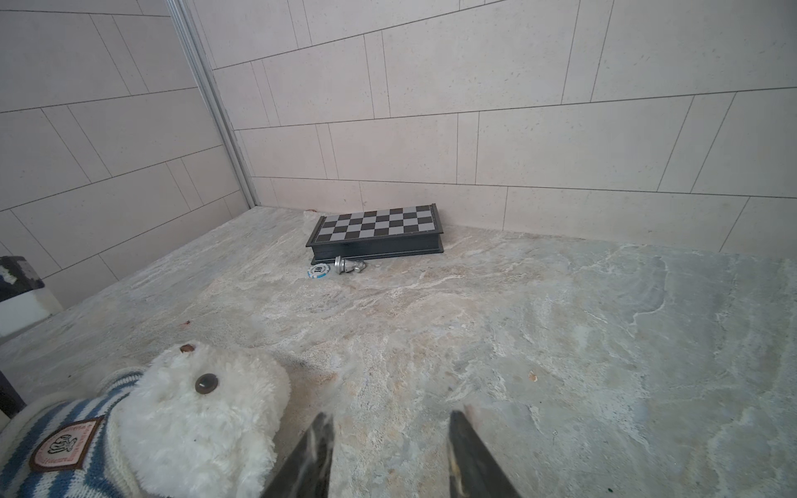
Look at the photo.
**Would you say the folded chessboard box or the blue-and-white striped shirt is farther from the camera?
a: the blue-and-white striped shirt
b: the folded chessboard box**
b

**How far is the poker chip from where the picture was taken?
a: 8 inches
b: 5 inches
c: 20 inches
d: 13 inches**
c

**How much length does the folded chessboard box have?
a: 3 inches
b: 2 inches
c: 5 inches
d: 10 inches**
d

